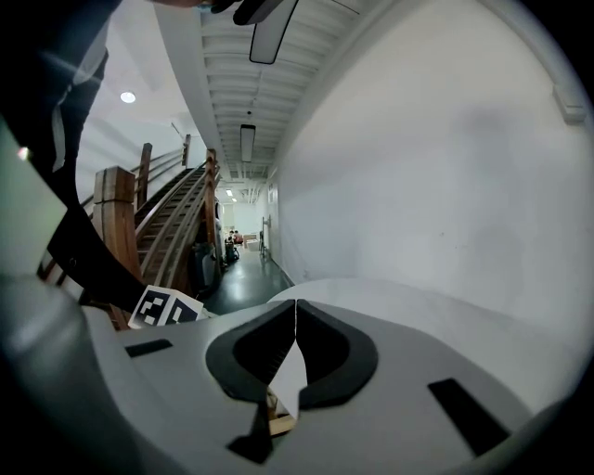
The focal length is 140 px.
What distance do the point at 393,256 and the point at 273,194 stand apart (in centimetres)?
243.0

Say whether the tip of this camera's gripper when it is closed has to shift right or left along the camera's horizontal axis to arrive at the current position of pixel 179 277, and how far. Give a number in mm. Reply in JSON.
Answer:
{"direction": "left", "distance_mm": 1121}

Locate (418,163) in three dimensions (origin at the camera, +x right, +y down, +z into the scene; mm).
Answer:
(390, -234, 349)

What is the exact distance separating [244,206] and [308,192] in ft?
10.519

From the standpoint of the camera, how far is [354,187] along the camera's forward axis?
0.665m

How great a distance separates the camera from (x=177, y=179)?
101.80 inches

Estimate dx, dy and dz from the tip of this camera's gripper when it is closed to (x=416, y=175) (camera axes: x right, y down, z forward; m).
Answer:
(0.394, -0.249, 0.258)

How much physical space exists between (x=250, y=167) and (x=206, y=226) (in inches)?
73.07

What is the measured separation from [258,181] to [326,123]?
309.2cm

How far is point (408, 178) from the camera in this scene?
0.392m

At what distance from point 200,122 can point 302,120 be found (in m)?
1.171

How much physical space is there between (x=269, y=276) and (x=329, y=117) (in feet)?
7.298

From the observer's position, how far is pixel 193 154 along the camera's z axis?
323.5cm

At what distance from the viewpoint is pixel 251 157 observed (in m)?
2.120

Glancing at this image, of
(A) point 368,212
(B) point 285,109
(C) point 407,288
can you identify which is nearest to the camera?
(C) point 407,288

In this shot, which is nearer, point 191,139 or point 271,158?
point 271,158

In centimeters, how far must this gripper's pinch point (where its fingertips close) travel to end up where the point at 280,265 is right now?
244.7

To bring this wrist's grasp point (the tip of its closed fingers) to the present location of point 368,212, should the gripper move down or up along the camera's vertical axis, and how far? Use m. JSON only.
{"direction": "up", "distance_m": 0.154}

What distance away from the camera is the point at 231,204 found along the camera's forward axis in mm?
3790

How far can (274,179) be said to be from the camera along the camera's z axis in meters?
2.505

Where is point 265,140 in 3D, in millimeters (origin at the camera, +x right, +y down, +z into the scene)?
(-542, -1568, 2046)

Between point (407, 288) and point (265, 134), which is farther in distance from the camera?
point (265, 134)

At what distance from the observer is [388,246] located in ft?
1.647

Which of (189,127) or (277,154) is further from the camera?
(189,127)

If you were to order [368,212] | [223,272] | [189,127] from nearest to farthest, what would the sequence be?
[368,212]
[223,272]
[189,127]

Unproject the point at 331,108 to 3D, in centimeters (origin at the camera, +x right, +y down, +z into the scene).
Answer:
(21.5, -82.5, 71.7)

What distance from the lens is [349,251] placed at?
742mm
